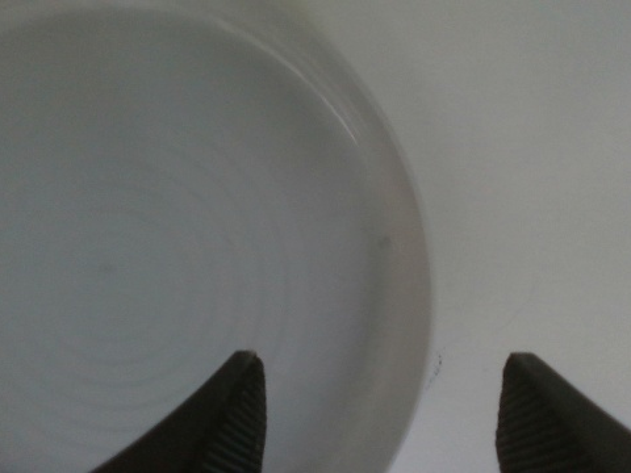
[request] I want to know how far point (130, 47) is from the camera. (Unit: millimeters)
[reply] roughly 174 millimeters
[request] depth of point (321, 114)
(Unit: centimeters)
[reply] roughly 16.8 centimeters
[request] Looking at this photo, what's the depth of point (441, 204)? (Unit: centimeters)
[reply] roughly 16.9 centimeters
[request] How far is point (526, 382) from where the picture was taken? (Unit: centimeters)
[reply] roughly 10.0 centimeters
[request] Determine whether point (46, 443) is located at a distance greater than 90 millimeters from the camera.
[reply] yes
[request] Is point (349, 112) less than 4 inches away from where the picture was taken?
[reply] no
